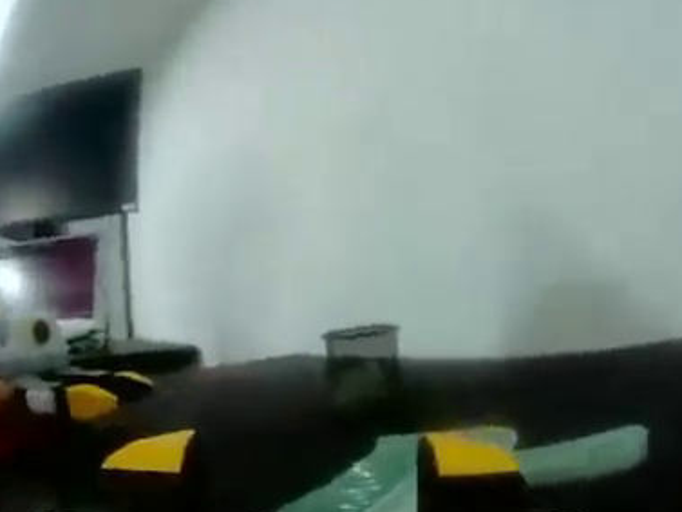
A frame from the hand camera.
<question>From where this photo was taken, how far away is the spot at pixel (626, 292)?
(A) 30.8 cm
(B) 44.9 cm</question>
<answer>B</answer>
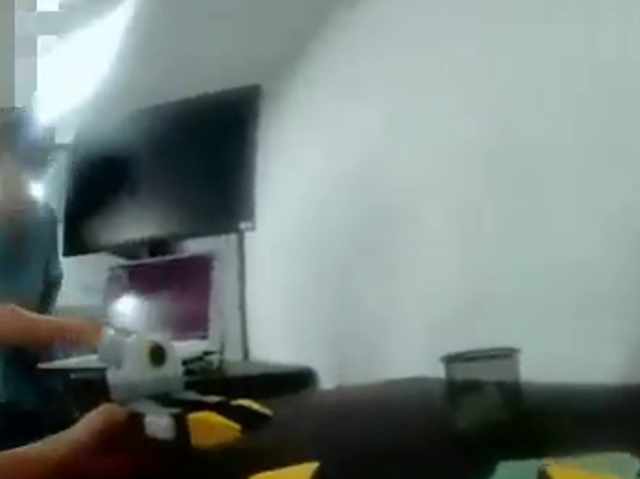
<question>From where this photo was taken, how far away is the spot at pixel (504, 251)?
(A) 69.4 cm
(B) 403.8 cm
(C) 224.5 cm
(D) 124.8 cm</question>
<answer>A</answer>
